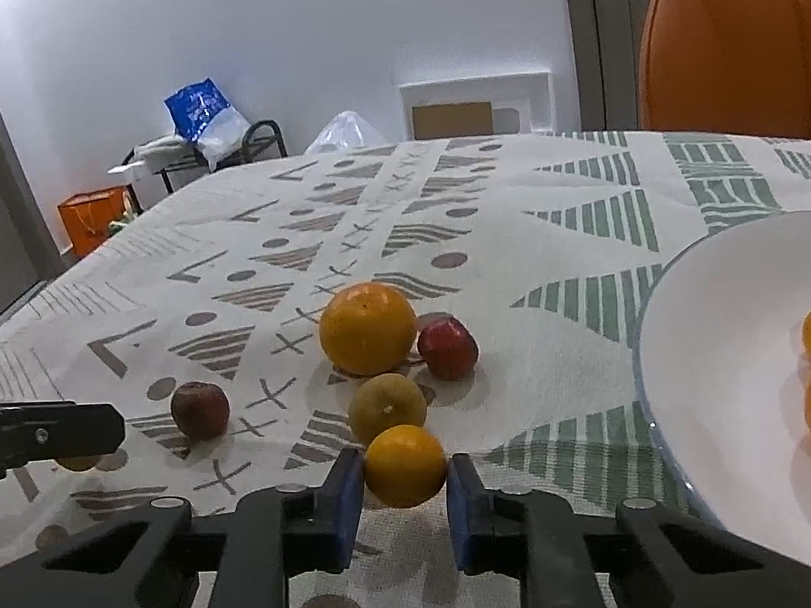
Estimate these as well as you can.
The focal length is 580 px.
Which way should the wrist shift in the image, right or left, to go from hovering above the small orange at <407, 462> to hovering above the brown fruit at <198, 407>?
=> Left.
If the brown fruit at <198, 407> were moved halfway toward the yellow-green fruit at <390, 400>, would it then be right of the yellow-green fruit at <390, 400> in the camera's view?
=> No.
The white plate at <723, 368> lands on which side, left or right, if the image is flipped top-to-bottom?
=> Right.
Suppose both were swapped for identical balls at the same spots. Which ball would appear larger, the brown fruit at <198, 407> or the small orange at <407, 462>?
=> The small orange.
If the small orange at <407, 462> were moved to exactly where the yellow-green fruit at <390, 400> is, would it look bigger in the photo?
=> No.
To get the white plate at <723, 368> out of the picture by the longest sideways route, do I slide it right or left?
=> Left.
